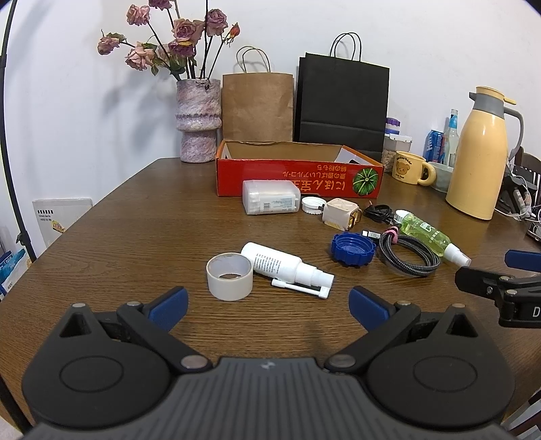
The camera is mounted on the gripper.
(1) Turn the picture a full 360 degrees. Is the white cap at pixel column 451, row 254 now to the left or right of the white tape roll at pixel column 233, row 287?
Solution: right
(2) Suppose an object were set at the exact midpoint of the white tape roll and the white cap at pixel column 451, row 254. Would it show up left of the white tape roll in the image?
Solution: no
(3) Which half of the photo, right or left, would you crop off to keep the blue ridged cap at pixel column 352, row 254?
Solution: left
